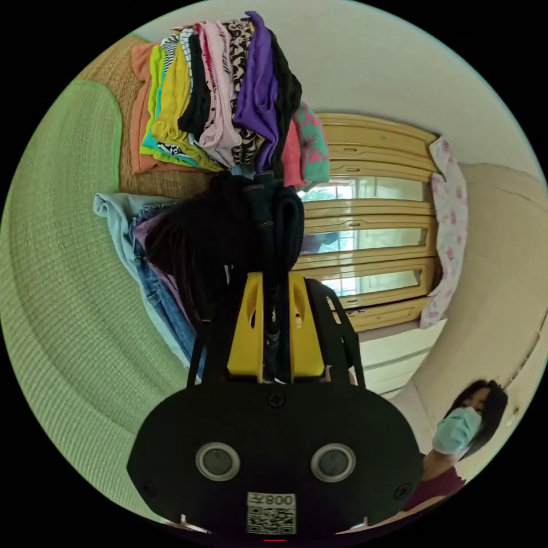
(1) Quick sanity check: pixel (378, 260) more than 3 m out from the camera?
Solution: Nope.
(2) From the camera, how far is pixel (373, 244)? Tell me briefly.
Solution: 1.30 m or so.
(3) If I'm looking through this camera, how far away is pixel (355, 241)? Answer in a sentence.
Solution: I'd say 1.30 m.
